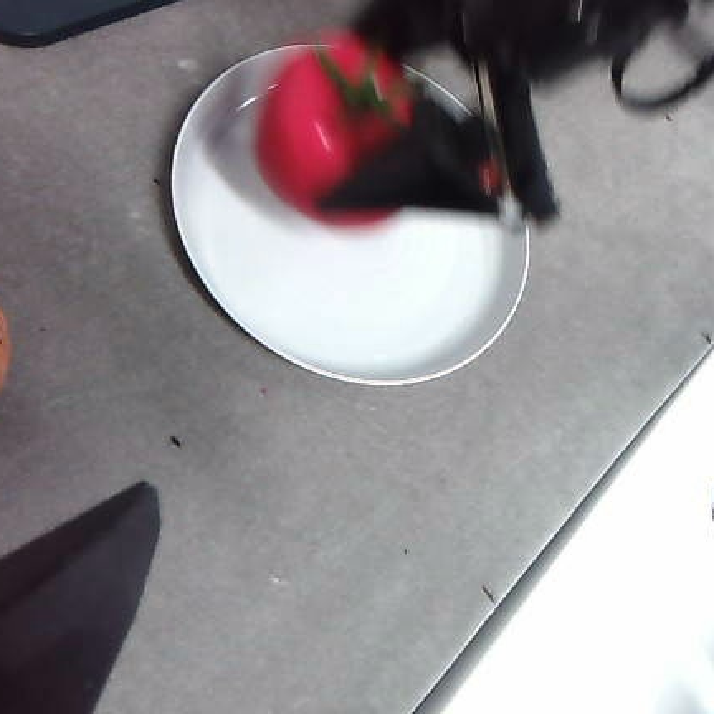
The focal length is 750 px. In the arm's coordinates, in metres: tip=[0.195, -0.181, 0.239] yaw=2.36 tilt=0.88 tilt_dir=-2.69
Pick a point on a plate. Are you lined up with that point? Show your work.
Plate: pixel (394, 318)
Where the gripper would land if lowered straight down: (241, 613)
Offset right in the image ≈ 0.058 m
Offset up in the image ≈ 0.140 m
Image right, in the arm's axes = (cos(yaw), sin(yaw)) = (cos(2.36), sin(2.36)) = (-0.710, 0.704)
Image up, in the arm's axes = (-sin(yaw), cos(yaw)) = (-0.704, -0.710)
Move = offset right × image right + offset up × image up = 0.058 × (-0.710, 0.704) + 0.140 × (-0.704, -0.710) = (-0.140, -0.059) m
Target = tip + move = (0.195, -0.181) + (-0.140, -0.059) = (0.055, -0.240) m
Length of the move = √((-0.140)² + (-0.059)²) = 0.152 m
Lined up (within 0.02 m)? 0.152 ≥ 0.02, so no
